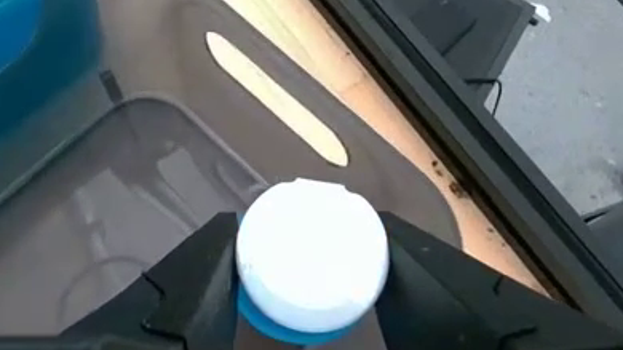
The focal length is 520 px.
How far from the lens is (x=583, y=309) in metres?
0.197

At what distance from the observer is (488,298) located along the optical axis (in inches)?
2.80

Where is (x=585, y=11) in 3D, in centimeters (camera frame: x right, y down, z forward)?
(67.5, -40.8, 134.4)

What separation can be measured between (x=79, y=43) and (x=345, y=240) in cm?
14.8

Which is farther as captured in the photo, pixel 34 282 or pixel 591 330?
pixel 34 282

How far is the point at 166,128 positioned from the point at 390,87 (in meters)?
0.096

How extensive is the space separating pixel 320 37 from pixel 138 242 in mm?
119

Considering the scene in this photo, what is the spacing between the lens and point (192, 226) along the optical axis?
0.645 feet

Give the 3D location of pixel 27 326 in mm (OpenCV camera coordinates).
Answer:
(-102, 55, 177)

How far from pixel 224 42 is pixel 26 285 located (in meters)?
0.126

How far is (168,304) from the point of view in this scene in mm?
65

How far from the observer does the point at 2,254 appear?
0.183 m

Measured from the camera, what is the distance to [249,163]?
0.679ft

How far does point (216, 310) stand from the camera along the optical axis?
0.076m

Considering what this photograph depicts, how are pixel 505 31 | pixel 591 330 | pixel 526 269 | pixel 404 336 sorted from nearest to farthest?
pixel 591 330 < pixel 404 336 < pixel 526 269 < pixel 505 31

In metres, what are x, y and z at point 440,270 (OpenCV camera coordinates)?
(0.018, 0.014, 0.079)

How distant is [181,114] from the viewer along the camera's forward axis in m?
0.209

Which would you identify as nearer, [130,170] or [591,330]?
[591,330]

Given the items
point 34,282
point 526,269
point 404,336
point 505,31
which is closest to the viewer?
point 404,336

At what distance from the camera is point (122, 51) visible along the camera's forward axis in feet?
0.678

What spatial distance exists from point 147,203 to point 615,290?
17.3cm

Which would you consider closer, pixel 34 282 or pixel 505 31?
pixel 34 282
